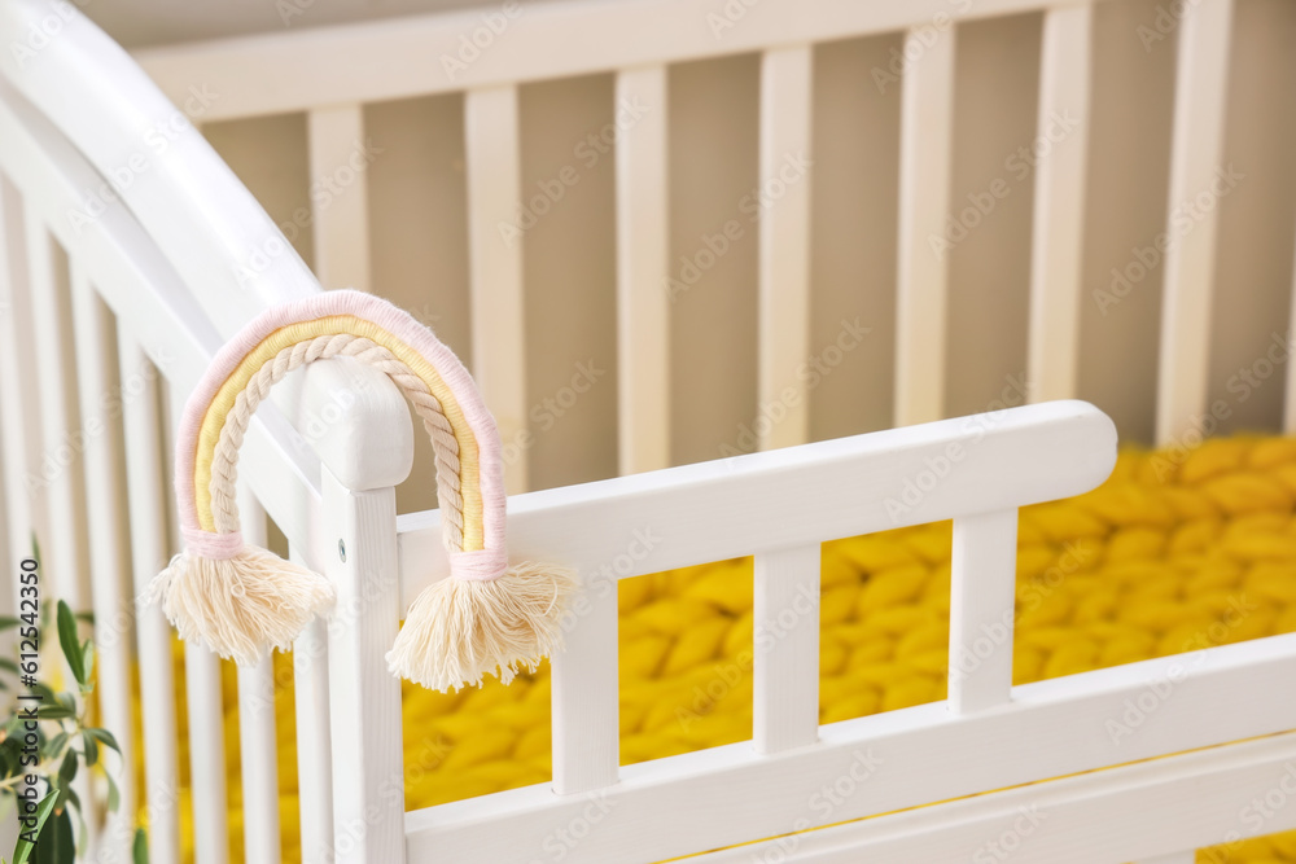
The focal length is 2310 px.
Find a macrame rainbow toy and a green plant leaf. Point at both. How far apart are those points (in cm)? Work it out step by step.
Macrame rainbow toy: pixel (293, 593), depth ≈ 117.3 cm
Green plant leaf: pixel (70, 643), depth ≈ 152.5 cm
Difference across the image ≈ 20.9 cm
Depth difference = 152.5 - 117.3 = 35.2 cm
Total distance = √(difference across the image² + depth difference²) = √(20.9² + 35.2²) = 40.9 cm
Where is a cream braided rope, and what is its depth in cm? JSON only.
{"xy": [322, 354], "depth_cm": 116.2}
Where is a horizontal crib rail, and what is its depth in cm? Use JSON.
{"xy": [797, 495], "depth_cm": 124.6}
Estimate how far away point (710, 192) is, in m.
2.185
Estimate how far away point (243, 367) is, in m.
1.170
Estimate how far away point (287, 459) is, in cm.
125.0
